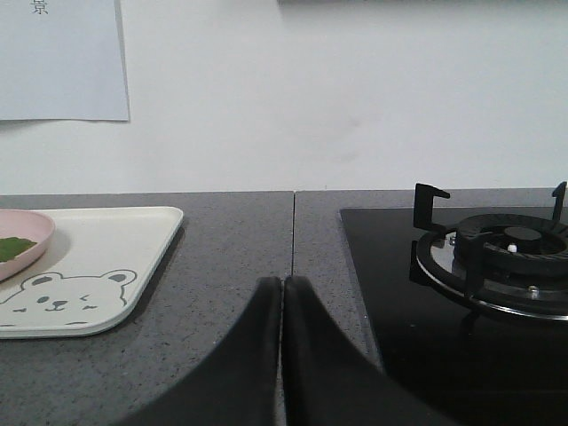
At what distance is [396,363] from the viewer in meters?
0.29

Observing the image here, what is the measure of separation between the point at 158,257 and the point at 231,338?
37.9cm

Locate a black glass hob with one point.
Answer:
[461,301]

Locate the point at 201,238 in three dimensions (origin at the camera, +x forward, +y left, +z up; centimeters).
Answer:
(51.4, 9.8, -4.6)

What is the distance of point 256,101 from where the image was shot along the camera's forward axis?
65.0cm

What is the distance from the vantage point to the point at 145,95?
2.127 ft

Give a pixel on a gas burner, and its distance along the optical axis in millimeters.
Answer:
[510,253], 381 millimeters

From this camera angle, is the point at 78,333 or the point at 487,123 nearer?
the point at 78,333

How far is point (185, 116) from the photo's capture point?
2.157ft

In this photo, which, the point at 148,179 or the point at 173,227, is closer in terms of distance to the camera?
the point at 173,227

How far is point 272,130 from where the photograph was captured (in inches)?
26.12

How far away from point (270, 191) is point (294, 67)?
0.19 metres

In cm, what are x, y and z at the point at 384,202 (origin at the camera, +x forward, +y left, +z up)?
(63.0, -14.2, -0.6)

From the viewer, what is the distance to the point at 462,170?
0.69 m

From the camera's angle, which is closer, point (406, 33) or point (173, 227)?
point (173, 227)

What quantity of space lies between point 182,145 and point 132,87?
10.8 centimetres

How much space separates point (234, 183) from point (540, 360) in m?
0.49

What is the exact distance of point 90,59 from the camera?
626 mm

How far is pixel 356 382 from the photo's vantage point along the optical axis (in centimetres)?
7.0
